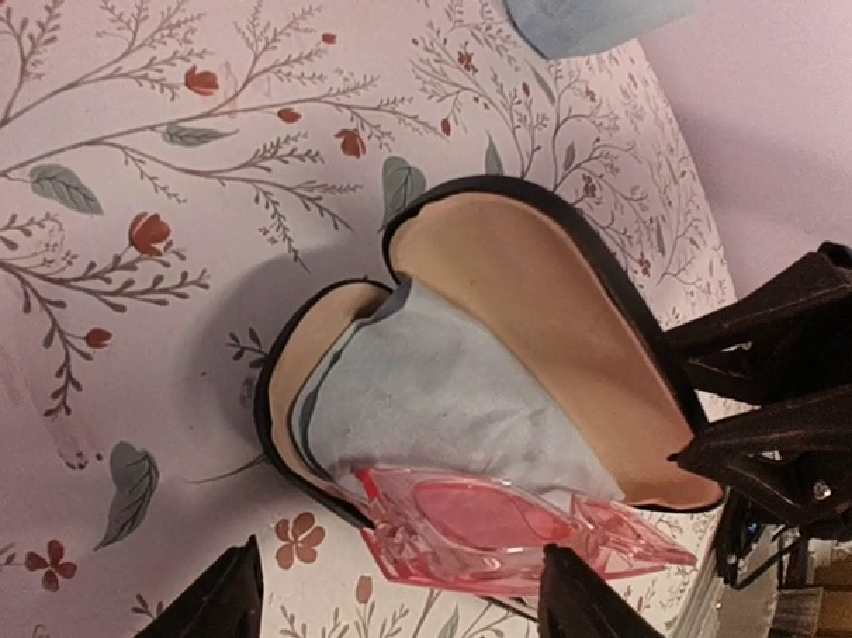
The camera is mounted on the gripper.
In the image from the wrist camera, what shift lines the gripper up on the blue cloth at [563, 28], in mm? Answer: Shift 93 mm to the right and 146 mm up.
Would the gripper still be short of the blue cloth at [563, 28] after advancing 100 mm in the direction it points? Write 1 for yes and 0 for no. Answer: 1
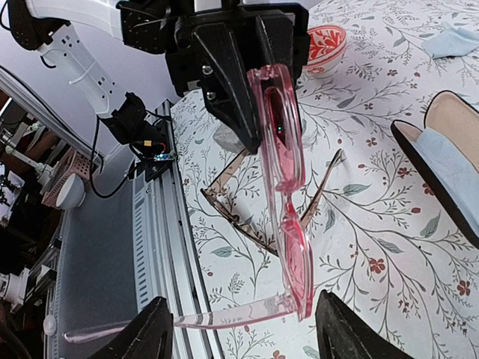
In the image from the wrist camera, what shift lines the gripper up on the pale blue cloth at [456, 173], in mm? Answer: Shift 203 mm to the right and 14 mm up.
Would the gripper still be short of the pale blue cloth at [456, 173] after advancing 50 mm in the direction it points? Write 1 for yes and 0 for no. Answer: 1
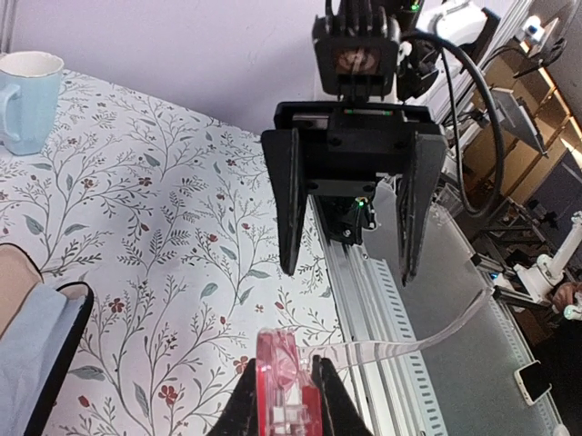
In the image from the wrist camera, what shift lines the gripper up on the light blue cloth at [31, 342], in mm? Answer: Shift 182 mm to the left and 62 mm down.
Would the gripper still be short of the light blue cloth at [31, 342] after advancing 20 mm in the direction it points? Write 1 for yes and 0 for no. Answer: 1
